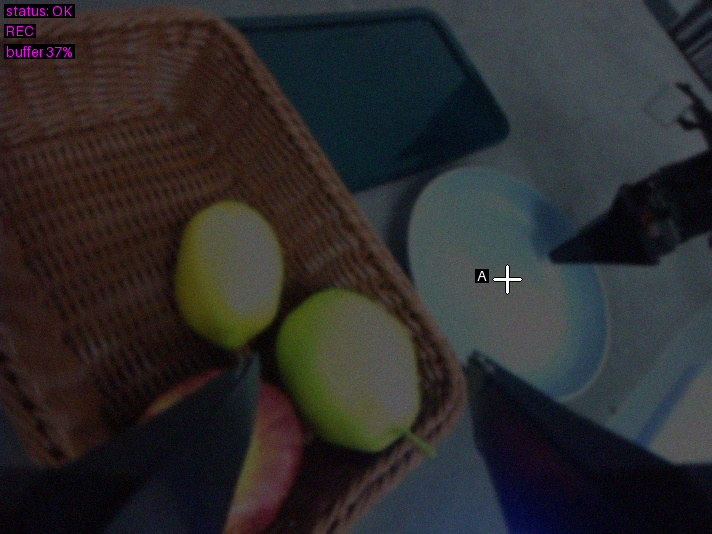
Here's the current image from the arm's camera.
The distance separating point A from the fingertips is 328 mm.
